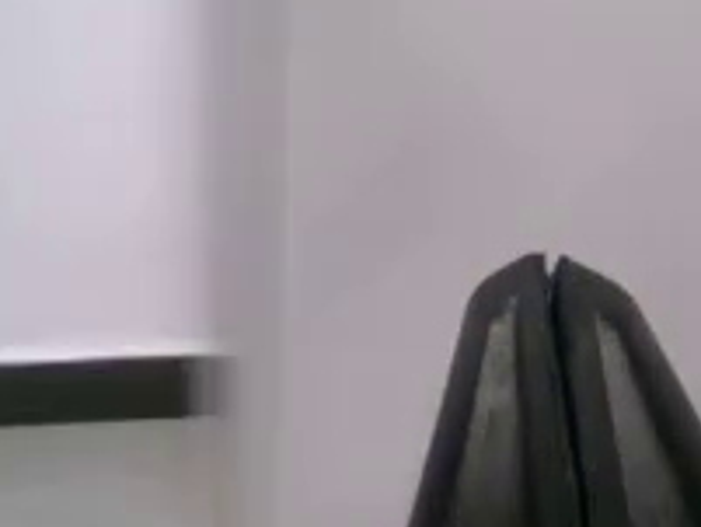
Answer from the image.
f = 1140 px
Let me know the depth of point (413, 123). (Unit: centimeters)
35.2 cm
Let me know the depth of point (423, 301). (Unit: centimeters)
40.0 cm
Let me know the depth of point (392, 172). (Unit: centimeters)
36.1 cm
Let me know the depth of point (88, 340). (Unit: centimeters)
69.7 cm
Let me know the depth of point (1, 186). (Unit: centimeters)
62.1 cm
